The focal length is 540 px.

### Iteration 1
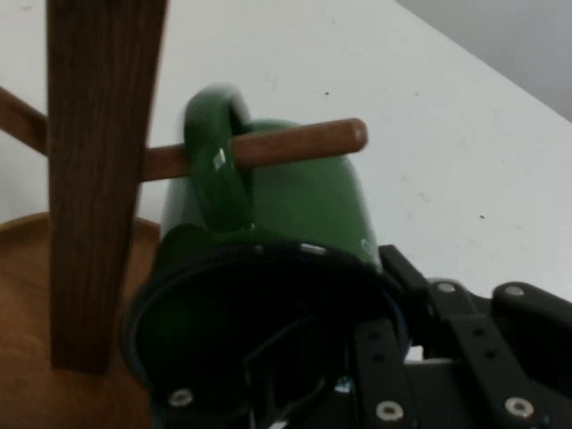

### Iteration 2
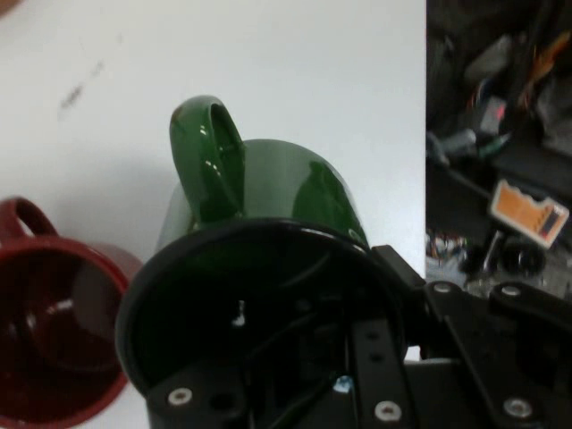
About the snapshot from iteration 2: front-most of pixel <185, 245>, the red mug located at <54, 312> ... pixel <185, 245>
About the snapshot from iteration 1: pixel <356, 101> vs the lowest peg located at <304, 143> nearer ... lowest peg located at <304, 143>
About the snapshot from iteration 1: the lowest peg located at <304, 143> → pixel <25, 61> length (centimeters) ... 25.1
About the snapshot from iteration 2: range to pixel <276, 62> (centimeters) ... 35.1
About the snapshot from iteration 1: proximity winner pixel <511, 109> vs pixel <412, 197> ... pixel <412, 197>
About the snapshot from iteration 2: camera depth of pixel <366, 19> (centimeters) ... 36.5
